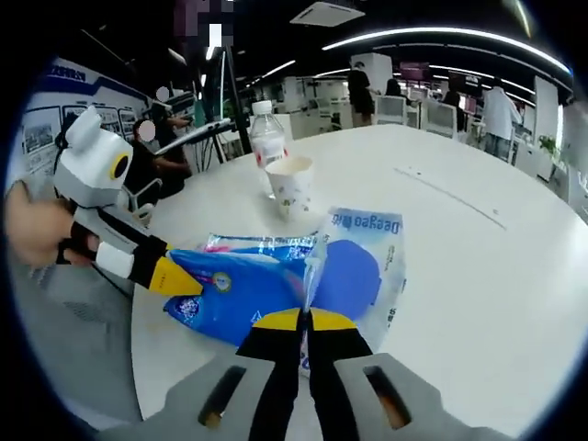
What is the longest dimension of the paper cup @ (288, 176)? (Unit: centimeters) About 10.0 centimeters.
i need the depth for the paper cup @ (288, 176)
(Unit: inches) About 9.6 inches.
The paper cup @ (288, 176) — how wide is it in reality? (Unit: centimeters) About 5.3 centimeters.
